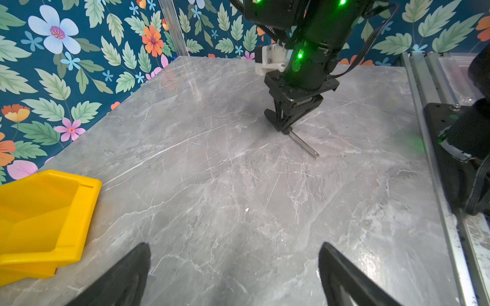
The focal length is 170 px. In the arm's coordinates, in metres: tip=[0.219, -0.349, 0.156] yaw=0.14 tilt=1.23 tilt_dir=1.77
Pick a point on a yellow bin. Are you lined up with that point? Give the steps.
Yellow bin: pixel (46, 202)
Going straight down, the gripper lands at: (256, 292)
Gap right in the image ≈ -0.351 m
Gap up in the image ≈ 0.123 m
Image right, in the arm's axes = (cos(yaw), sin(yaw)) = (cos(0.14), sin(0.14)) = (0.990, 0.140)
Image up, in the arm's axes = (-sin(yaw), cos(yaw)) = (-0.140, 0.990)
Move = gap right × image right + gap up × image up = -0.351 × (0.990, 0.140) + 0.123 × (-0.140, 0.990) = (-0.365, 0.073) m
Target = tip + move = (0.219, -0.349) + (-0.365, 0.073) = (-0.146, -0.276) m
Distance to move = √((-0.365)² + 0.073²) = 0.372 m
Lined up (within 0.02 m)? 0.372 ≥ 0.02, so no
